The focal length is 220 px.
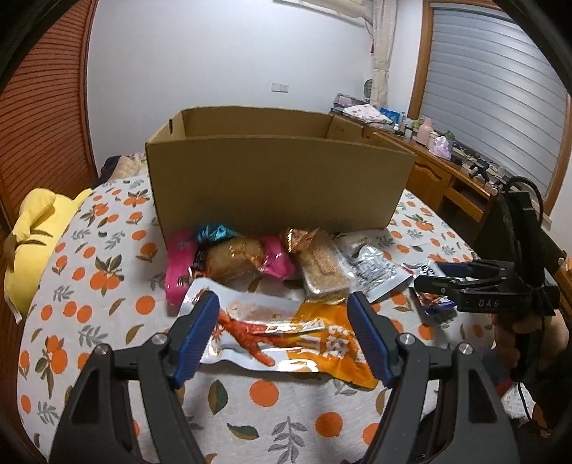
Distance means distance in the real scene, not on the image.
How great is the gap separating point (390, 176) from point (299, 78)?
7.032 ft

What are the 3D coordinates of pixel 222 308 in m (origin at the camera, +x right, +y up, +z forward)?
(-0.050, -0.058, 0.166)

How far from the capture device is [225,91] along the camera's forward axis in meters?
1.645

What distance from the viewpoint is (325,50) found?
161.2 cm

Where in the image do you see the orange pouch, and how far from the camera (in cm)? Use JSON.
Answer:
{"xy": [286, 339], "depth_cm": 15.1}

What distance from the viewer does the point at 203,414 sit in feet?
0.350

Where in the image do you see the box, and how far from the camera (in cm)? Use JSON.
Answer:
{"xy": [275, 178], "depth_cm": 20.2}

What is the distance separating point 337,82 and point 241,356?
100.33 inches

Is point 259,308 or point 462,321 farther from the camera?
point 462,321

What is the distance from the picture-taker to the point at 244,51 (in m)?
1.432

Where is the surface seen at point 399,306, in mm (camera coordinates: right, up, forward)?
(122, -74, 202)

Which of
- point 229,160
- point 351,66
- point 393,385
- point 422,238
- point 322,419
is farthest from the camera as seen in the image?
point 351,66

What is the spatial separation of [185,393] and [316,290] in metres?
0.139

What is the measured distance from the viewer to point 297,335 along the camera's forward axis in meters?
0.153

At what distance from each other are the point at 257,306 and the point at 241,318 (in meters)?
0.015

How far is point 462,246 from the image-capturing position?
313mm

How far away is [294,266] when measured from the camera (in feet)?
0.694

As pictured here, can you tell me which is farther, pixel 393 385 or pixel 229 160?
pixel 229 160

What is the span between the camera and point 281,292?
20.3 cm
